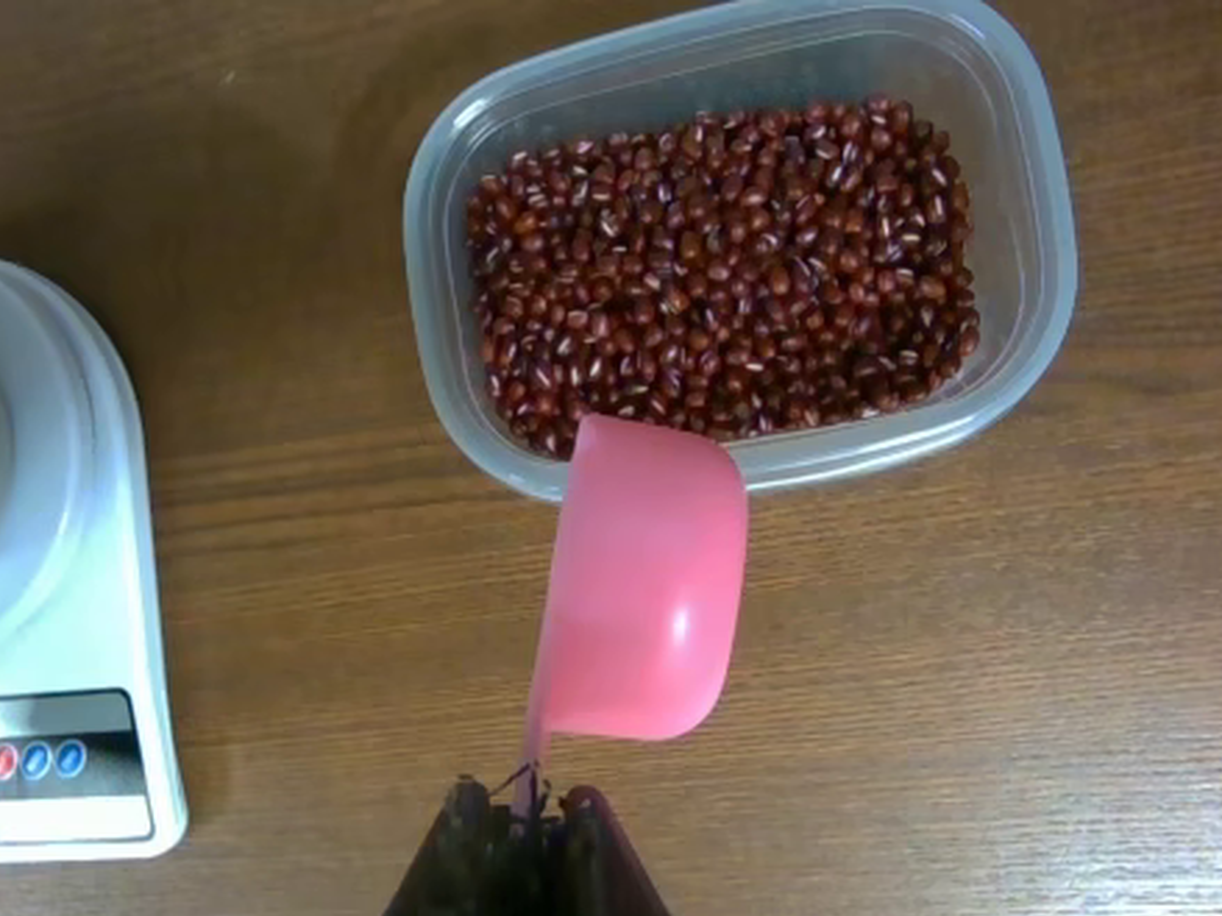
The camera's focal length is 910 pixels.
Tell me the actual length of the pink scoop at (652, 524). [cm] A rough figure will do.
4 centimetres
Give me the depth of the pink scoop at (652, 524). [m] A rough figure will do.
0.11 metres
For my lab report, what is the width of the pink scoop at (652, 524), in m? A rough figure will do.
0.02 metres
